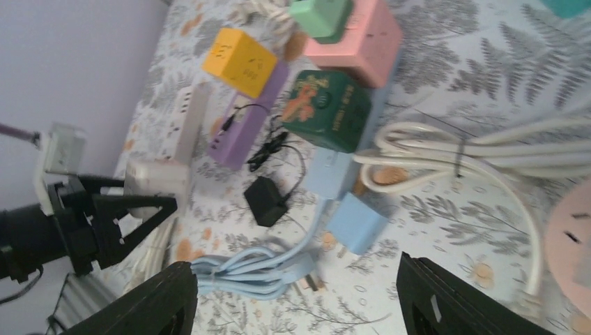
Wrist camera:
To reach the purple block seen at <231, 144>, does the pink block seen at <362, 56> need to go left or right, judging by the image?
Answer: left
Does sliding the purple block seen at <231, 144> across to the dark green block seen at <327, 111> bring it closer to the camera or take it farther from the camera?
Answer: closer
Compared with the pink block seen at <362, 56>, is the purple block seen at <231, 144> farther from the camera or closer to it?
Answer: farther
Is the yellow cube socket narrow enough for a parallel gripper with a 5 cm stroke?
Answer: no
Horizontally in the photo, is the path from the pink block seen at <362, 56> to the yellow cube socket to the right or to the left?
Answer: left
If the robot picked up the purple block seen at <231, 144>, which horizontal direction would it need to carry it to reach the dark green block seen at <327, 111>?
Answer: right
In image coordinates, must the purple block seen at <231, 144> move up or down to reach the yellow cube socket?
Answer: up
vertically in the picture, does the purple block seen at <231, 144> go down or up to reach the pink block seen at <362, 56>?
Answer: up
